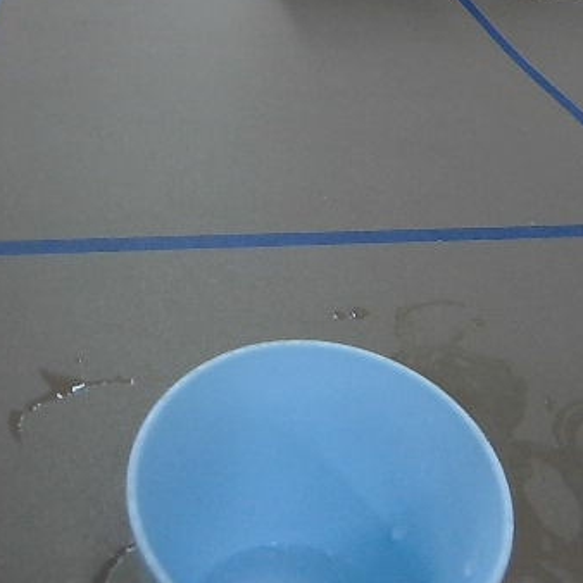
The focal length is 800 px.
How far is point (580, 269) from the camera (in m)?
0.378
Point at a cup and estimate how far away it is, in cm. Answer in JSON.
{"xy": [304, 468], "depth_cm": 20.5}
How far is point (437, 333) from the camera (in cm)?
32.9
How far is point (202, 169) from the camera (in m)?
0.427
